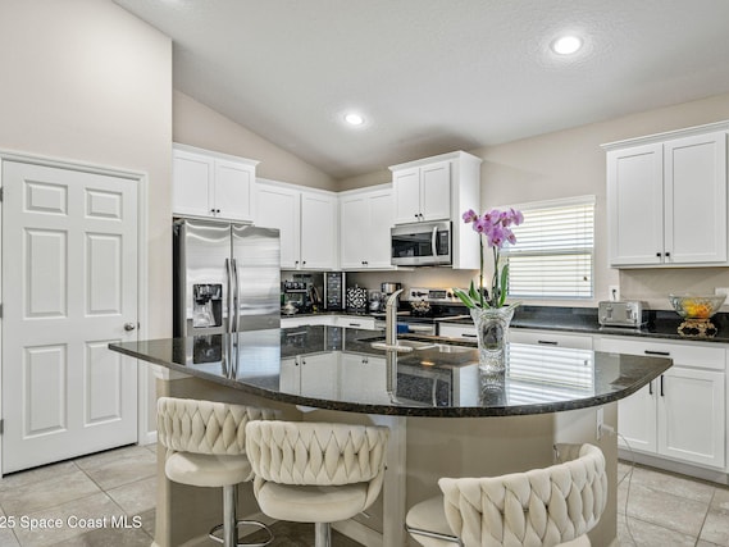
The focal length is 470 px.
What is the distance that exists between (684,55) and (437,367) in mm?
2787

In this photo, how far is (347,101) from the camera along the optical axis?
14.3 ft

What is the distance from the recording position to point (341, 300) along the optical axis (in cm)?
594

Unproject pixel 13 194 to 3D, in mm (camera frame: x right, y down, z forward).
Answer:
(-2305, -522, 3187)

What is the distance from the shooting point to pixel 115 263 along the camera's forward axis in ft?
12.0

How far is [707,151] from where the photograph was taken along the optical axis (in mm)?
3068

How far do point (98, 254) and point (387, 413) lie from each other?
3118 millimetres

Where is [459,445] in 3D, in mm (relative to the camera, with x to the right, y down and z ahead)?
(332, 600, 1648)

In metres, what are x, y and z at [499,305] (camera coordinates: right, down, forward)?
(0.51, 0.12, 1.78)

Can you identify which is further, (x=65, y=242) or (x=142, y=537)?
(x=65, y=242)

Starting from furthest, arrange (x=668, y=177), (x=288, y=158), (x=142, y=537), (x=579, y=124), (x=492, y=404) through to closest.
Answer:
(x=288, y=158) > (x=579, y=124) > (x=668, y=177) > (x=142, y=537) > (x=492, y=404)

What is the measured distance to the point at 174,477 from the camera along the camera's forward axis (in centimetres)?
174

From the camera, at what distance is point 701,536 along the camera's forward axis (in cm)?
230

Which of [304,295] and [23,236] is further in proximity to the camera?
[304,295]

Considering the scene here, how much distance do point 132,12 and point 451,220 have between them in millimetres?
3092

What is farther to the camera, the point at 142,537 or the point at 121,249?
the point at 121,249

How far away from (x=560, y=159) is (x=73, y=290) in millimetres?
4023

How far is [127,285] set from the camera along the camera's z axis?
3701mm

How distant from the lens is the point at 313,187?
5.89 meters

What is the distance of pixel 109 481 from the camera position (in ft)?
10.1

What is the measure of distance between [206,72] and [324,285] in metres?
2.72

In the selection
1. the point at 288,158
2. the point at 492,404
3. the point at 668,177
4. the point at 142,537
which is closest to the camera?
the point at 492,404

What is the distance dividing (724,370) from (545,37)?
2370mm
